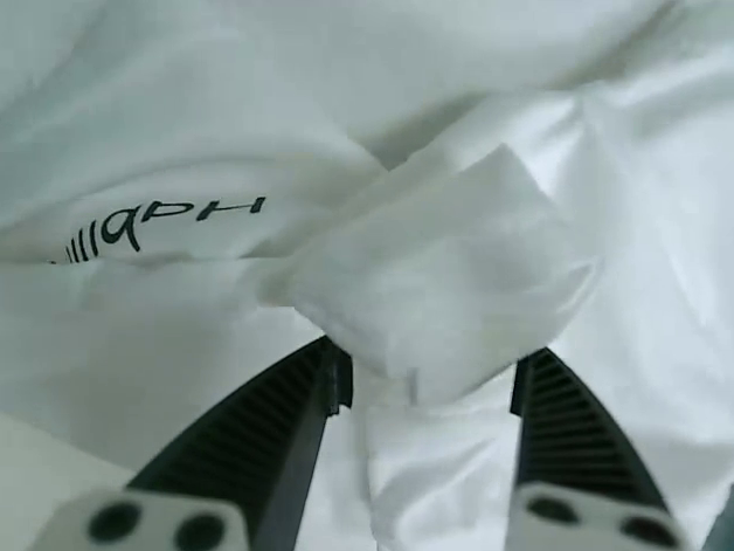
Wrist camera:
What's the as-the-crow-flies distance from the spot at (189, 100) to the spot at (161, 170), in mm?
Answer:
About 22 mm, straight-line.
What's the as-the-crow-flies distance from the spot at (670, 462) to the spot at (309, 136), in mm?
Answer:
About 162 mm, straight-line.
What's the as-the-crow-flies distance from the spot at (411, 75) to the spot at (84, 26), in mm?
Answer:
About 87 mm, straight-line.
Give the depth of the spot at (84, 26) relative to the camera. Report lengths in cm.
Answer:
About 14.0 cm from the camera.
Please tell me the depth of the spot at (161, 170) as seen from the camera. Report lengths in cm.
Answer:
About 15.2 cm from the camera.
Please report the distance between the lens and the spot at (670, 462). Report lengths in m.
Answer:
It's roughly 0.180 m from the lens.
